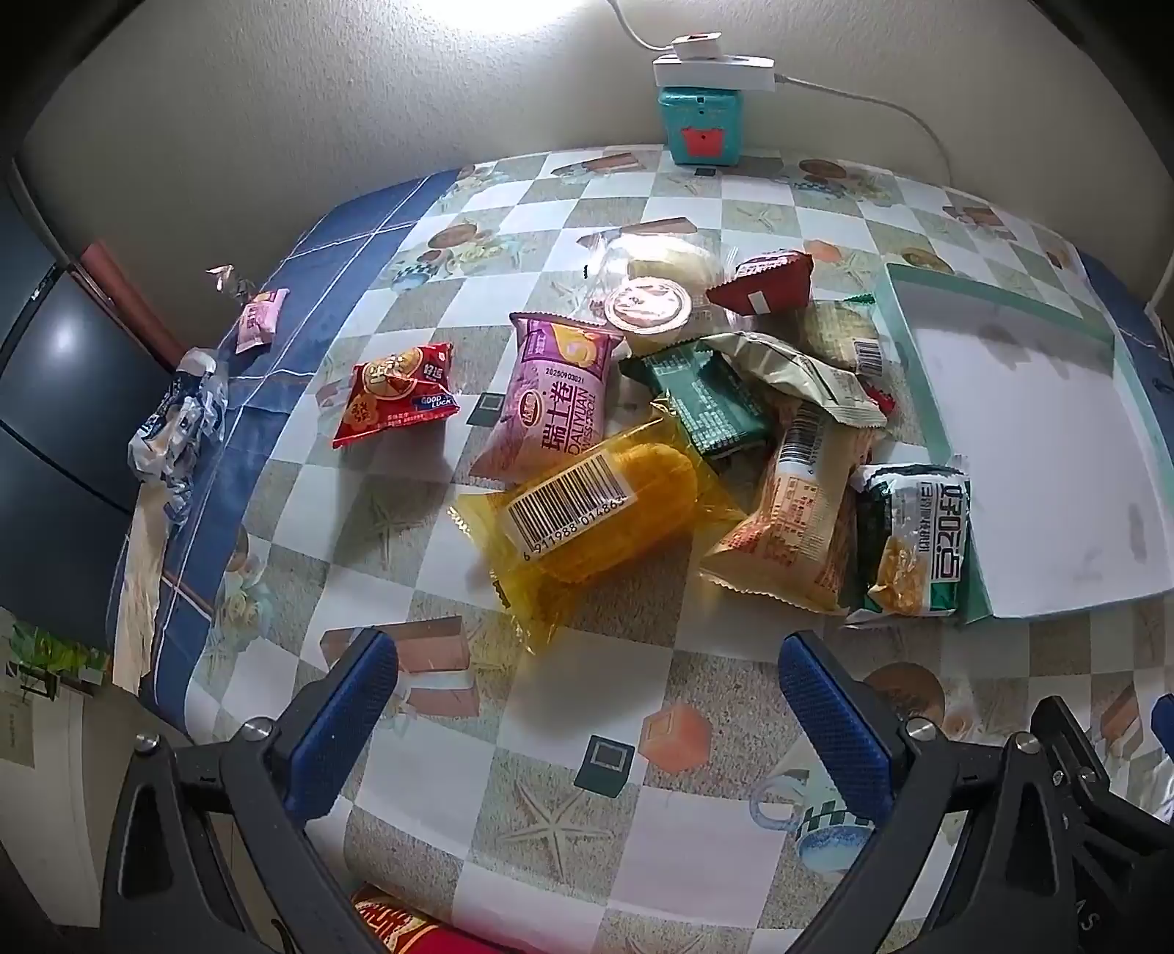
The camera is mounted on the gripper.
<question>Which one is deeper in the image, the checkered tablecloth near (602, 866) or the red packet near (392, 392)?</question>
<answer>The red packet</answer>
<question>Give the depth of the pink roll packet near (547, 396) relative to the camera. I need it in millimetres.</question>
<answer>209 mm</answer>
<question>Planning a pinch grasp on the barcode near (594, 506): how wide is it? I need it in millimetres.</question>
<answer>25 mm</answer>
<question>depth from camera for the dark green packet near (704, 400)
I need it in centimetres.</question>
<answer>20.6 cm</answer>
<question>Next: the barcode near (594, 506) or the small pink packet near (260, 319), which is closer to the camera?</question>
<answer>The barcode</answer>
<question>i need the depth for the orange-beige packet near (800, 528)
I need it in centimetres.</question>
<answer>16.2 cm</answer>
